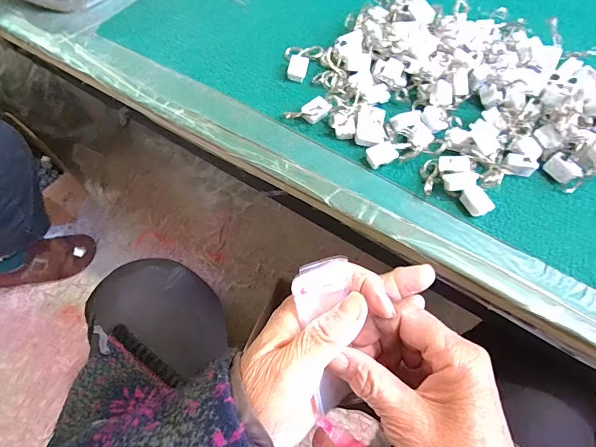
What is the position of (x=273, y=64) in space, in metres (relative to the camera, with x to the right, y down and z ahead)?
(-0.029, -0.187, 0.448)

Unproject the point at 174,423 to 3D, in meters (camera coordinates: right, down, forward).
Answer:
(-0.064, 0.104, 0.199)

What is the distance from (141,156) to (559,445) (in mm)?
1012

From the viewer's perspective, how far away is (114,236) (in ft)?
3.166

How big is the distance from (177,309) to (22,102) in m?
0.870

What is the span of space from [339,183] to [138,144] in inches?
31.48

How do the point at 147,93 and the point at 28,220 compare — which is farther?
the point at 28,220

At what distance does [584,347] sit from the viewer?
0.317 meters

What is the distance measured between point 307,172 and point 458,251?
0.159 metres

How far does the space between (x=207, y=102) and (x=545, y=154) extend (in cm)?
35.3

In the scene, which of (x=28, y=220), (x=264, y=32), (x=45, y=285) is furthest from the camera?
(x=45, y=285)

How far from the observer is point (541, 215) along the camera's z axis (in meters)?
0.360

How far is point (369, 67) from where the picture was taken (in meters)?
0.421

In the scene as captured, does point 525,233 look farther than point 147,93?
No

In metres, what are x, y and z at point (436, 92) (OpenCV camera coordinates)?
(0.144, -0.136, 0.396)

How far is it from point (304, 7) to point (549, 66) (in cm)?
30.1

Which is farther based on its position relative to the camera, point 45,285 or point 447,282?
point 45,285

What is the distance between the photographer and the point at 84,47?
456 millimetres

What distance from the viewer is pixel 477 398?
19.8 cm

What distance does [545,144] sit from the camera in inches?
14.97

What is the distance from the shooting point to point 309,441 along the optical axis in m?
0.421

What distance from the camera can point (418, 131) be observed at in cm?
38.4

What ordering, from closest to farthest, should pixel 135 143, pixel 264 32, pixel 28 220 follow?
pixel 264 32 < pixel 28 220 < pixel 135 143
